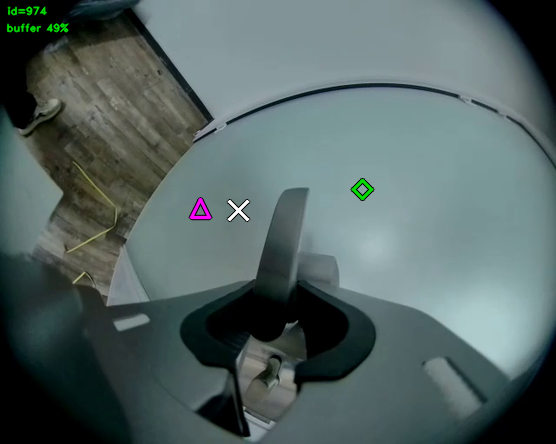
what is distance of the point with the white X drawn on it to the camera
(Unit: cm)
about 24.9 centimeters
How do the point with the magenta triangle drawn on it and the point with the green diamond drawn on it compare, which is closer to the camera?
the point with the green diamond drawn on it
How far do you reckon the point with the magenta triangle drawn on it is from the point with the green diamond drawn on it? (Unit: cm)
about 35.7 centimeters
